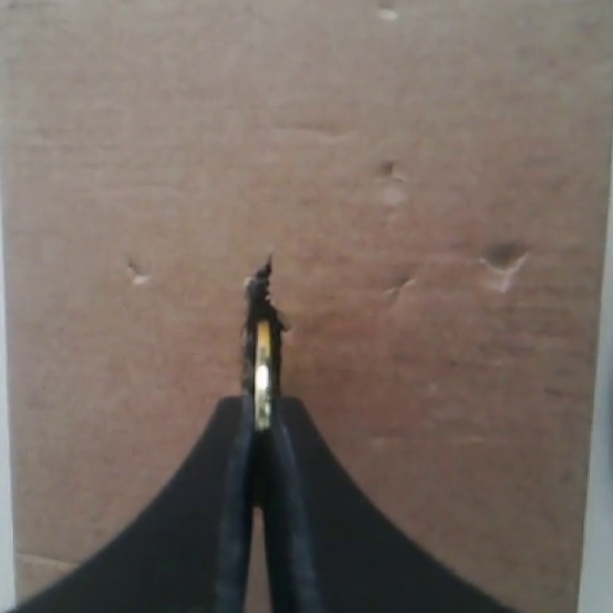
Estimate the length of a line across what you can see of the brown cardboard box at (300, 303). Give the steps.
Actual size ≈ 13.1 cm
Edges: (8, 303), (596, 303)
Apparent size = 596 - 8 = 588 px
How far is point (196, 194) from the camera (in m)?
0.141
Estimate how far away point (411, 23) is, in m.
0.123
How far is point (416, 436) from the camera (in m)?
0.131
